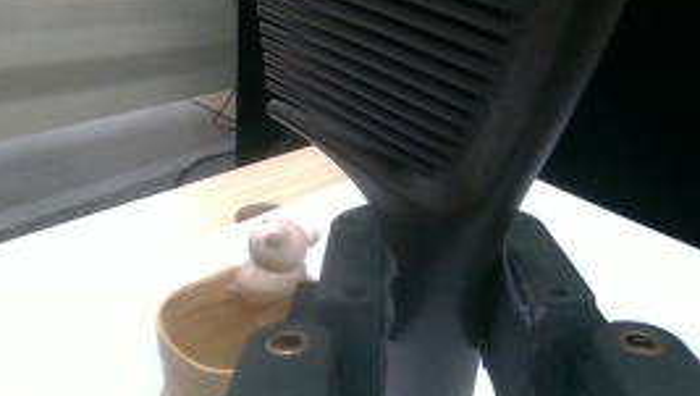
How far back from the lens is the cup?
Looks like 267 mm.
Which is farther away in this picture, point [19, 74] or point [182, 48]?
Point [182, 48] is farther.
